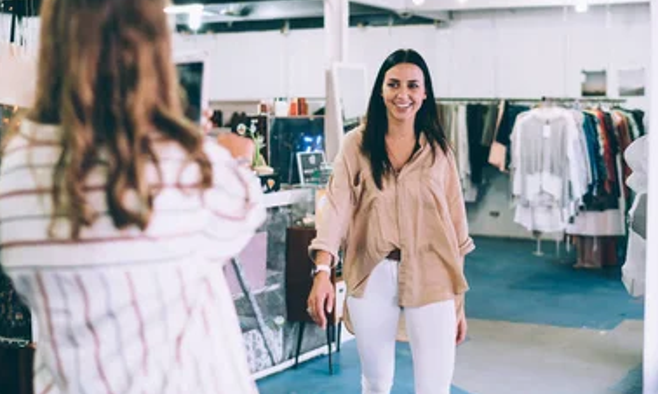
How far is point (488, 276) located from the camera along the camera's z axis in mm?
8799

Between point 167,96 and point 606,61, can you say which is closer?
point 167,96

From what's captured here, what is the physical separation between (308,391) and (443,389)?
84.9 inches

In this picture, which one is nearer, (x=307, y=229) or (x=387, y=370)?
(x=387, y=370)

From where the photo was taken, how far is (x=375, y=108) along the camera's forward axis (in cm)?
320

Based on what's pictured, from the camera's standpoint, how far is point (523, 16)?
11.9 meters

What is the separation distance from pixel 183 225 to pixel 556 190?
789 centimetres

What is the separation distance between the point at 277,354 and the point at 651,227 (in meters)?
3.18

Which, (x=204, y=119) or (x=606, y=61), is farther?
(x=606, y=61)

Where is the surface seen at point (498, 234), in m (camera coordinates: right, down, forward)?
(1.99, 0.44, 11.47)

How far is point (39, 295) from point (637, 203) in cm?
315

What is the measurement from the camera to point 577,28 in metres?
11.6

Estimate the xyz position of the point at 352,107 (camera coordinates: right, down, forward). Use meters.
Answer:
(0.18, -0.68, 7.49)

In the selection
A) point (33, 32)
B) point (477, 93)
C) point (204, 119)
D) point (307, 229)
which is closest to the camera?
point (204, 119)

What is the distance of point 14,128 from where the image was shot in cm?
154

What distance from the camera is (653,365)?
2.65 metres

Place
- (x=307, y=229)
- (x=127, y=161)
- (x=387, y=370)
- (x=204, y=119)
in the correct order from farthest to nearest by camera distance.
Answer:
(x=307, y=229) > (x=387, y=370) > (x=204, y=119) > (x=127, y=161)

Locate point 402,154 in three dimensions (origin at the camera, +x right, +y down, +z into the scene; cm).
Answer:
(24, -14, 315)

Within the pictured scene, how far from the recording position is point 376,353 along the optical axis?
10.2 feet

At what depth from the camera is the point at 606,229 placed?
9.05m

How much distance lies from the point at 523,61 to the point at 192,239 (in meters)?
10.9

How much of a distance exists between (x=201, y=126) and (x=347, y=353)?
4469 millimetres

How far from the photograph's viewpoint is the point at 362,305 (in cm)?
307
